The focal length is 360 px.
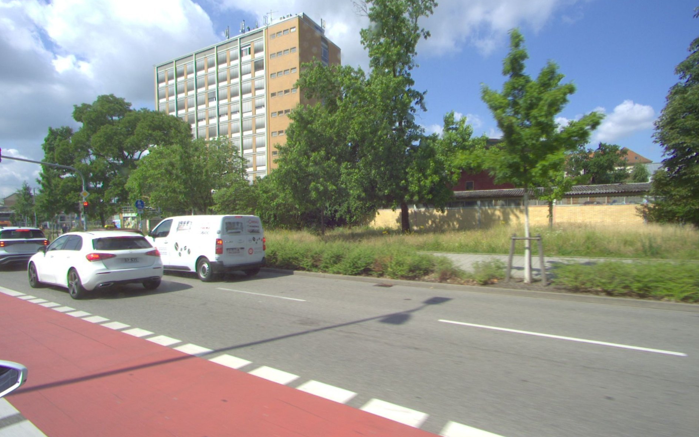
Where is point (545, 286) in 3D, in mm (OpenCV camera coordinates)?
(4517, 1505, 8361)

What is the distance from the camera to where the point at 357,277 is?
1051 cm

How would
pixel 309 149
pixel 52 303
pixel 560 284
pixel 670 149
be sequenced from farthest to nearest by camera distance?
pixel 309 149
pixel 670 149
pixel 560 284
pixel 52 303

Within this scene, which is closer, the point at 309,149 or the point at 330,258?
the point at 330,258

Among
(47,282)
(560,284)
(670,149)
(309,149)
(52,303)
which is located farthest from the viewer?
(309,149)

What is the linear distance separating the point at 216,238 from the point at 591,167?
90734 millimetres

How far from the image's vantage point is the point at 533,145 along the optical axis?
8.11 m

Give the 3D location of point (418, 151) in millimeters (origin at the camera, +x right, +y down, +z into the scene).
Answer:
(4177, -3866, 22044)

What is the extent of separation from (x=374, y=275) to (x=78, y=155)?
5724cm

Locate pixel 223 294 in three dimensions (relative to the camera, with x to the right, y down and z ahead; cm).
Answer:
(-288, 168, 831)

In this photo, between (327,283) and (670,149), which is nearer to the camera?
(327,283)

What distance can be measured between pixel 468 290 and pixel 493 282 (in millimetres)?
836

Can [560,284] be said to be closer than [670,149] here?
Yes

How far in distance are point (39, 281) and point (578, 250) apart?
17.0 metres

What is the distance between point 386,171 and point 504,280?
12026 millimetres

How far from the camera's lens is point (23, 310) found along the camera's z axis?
22.0 ft

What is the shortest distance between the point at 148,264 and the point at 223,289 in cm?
181

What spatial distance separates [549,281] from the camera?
9045 mm

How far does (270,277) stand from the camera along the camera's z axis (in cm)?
1125

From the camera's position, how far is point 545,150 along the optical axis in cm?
868

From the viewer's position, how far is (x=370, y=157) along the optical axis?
74.4 feet

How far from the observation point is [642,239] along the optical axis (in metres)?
12.5

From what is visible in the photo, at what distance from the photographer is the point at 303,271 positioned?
12.1 m
